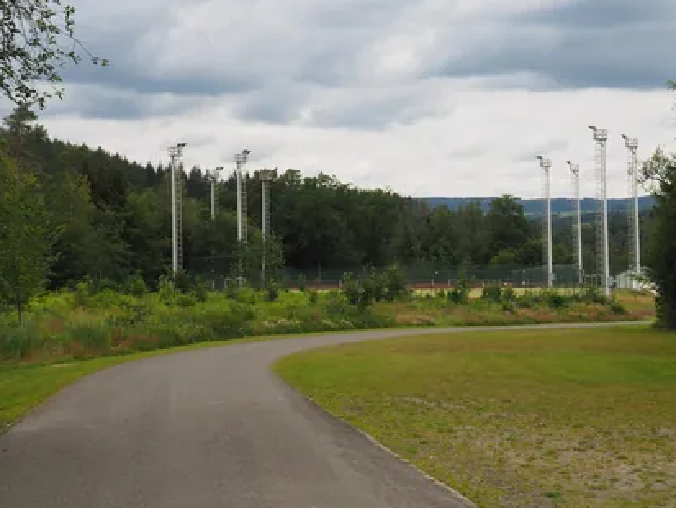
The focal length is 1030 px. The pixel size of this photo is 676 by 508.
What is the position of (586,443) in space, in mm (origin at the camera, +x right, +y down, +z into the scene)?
(3421, 2603, 14022)

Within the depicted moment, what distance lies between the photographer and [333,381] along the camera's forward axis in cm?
2408

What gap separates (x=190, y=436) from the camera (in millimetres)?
14936

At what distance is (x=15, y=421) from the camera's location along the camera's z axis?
17.4 meters

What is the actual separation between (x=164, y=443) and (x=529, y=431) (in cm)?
532

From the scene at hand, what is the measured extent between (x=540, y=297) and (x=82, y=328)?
4057 cm

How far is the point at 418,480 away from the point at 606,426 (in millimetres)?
5836

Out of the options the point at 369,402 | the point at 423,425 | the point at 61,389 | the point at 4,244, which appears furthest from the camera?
the point at 4,244

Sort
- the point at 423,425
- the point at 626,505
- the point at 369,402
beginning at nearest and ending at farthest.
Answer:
1. the point at 626,505
2. the point at 423,425
3. the point at 369,402

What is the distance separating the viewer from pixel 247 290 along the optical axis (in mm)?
67856

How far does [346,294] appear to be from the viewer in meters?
59.6

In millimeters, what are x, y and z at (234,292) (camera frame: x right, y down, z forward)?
(-6449, 2412, 65839)

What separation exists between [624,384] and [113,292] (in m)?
44.5

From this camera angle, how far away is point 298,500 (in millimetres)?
10006

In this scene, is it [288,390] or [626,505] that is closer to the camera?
[626,505]

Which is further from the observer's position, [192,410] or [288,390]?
[288,390]

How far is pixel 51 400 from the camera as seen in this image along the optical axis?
20.8 metres

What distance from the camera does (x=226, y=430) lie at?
15583 millimetres

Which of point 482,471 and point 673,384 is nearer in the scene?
point 482,471

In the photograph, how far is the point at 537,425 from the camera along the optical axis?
635 inches

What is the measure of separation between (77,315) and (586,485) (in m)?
38.4

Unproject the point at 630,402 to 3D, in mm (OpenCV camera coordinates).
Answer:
(5555, 2815, 19255)

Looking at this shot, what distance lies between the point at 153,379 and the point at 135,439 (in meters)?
10.5
